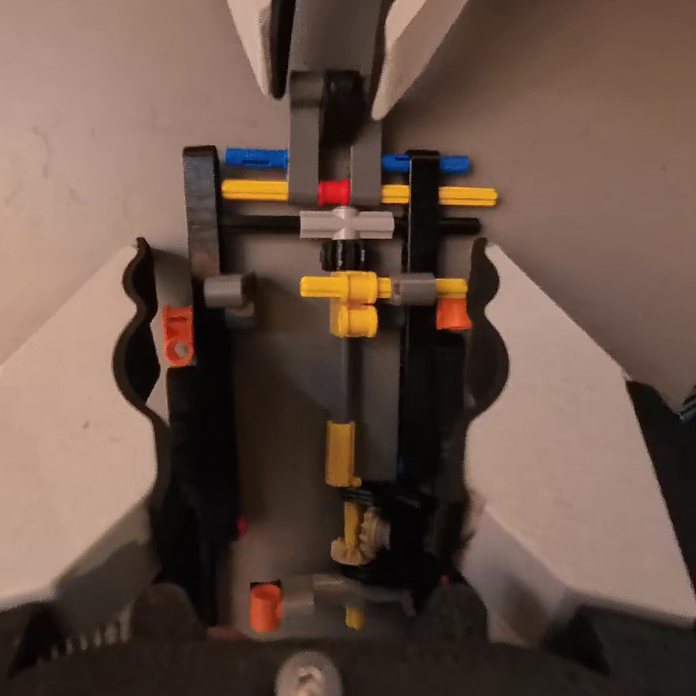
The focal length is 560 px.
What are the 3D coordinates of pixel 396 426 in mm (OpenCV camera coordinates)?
(13, 21, 159)

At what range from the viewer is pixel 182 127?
0.470ft

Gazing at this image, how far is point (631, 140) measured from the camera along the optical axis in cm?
15.4

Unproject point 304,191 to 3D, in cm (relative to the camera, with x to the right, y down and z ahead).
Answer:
(-1.2, -4.1, 13.9)

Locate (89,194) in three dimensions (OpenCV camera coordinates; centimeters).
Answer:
(-7.1, -4.2, 14.4)

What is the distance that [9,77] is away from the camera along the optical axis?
5.41 inches

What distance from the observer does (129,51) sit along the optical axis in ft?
0.457

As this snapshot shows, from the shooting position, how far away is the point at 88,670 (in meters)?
0.051

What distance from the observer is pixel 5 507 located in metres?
0.068

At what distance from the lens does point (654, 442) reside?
0.082 metres

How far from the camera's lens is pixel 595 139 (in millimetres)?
153

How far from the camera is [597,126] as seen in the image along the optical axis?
0.501ft
